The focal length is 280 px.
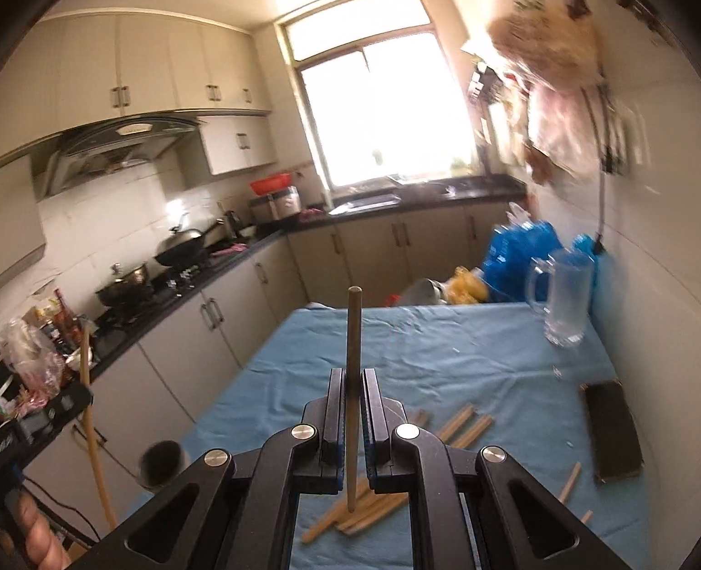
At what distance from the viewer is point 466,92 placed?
1417mm

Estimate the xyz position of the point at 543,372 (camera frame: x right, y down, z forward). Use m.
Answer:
(0.305, 0.131, 0.348)

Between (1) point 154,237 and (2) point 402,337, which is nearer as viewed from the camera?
(2) point 402,337

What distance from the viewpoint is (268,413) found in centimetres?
41.8

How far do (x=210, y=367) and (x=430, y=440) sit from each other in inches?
50.61

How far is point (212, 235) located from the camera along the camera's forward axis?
1.79 m

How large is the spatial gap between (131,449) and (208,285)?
0.80 metres

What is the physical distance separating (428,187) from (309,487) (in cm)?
162.9

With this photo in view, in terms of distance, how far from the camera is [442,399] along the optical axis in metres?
0.37

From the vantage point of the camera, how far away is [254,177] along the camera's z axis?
2227mm

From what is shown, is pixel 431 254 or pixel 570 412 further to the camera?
pixel 431 254

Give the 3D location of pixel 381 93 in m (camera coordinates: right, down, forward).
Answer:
(0.230, -1.411, 1.695)

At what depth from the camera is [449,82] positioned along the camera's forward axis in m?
1.49

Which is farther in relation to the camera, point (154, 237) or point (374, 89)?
point (374, 89)

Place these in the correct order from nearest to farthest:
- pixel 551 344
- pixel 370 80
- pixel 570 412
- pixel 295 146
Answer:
pixel 570 412 → pixel 551 344 → pixel 370 80 → pixel 295 146

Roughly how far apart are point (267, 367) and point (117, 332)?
0.84m

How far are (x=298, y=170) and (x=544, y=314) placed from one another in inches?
80.75

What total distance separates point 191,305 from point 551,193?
151.5 centimetres

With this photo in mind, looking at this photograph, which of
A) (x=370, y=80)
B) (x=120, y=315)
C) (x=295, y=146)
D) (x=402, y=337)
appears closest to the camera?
(x=402, y=337)

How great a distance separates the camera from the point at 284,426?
1.268ft

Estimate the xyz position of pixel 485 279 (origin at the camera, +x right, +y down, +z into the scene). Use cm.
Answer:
(41.8, -2.2, 79.9)

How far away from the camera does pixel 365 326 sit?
600mm

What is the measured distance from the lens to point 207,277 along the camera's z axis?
1184 mm
